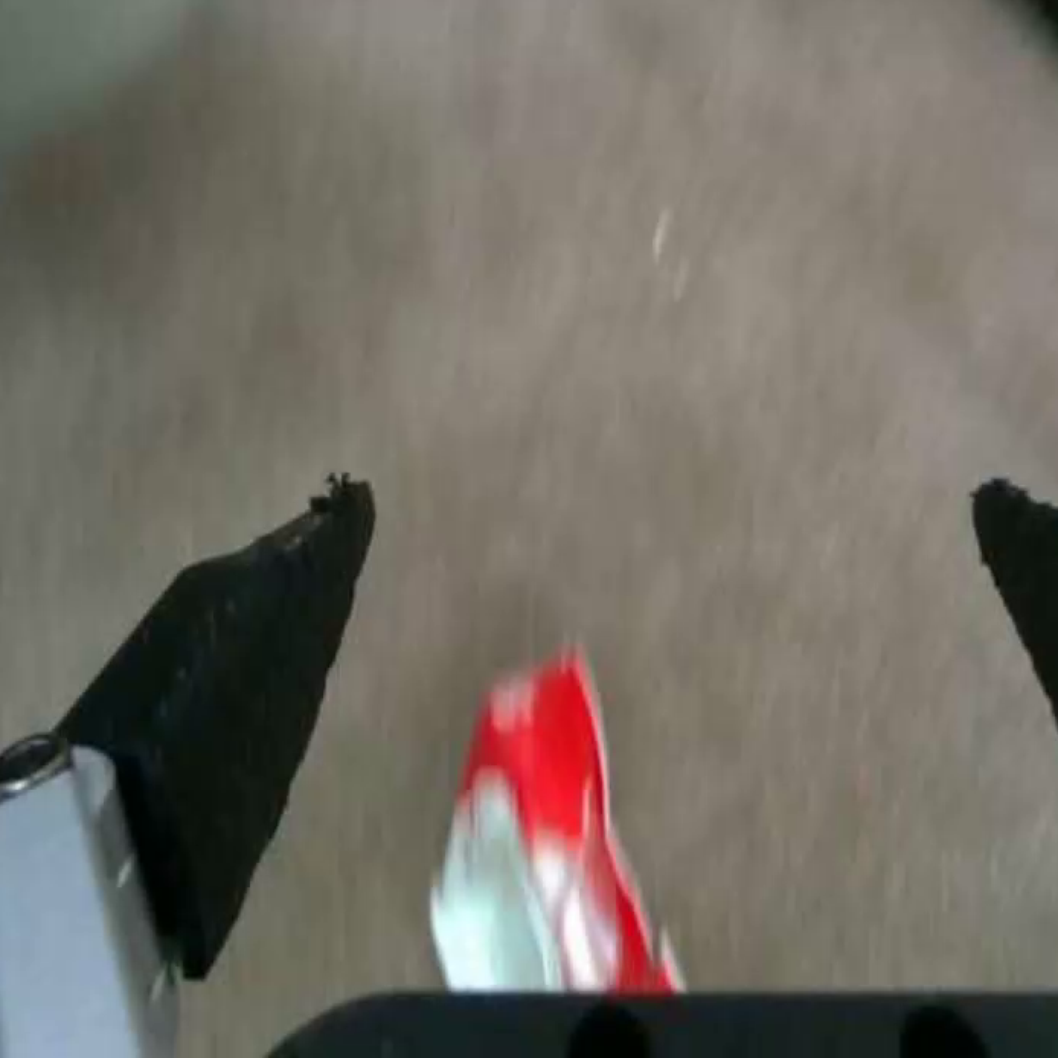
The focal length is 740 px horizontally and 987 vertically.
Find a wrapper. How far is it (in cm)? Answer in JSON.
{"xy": [540, 862], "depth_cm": 25.7}
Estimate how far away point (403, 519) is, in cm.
34.8
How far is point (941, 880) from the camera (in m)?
0.354
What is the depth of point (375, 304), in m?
0.380
